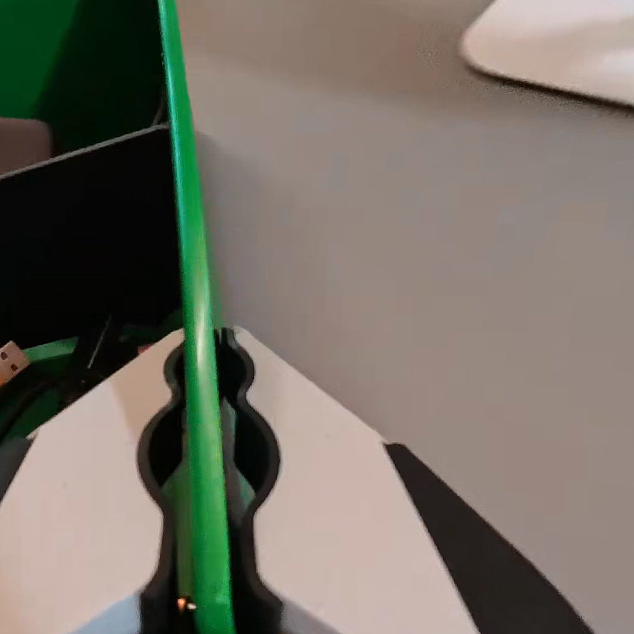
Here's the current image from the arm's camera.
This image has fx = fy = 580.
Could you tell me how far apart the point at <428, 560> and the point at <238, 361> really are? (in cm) 5.6
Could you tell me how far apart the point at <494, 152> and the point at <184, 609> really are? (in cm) 23.4
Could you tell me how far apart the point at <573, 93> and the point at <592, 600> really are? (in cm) 21.7
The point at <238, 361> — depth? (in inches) 4.6
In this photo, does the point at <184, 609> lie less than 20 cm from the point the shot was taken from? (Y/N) Y
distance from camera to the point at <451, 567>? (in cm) 7.5
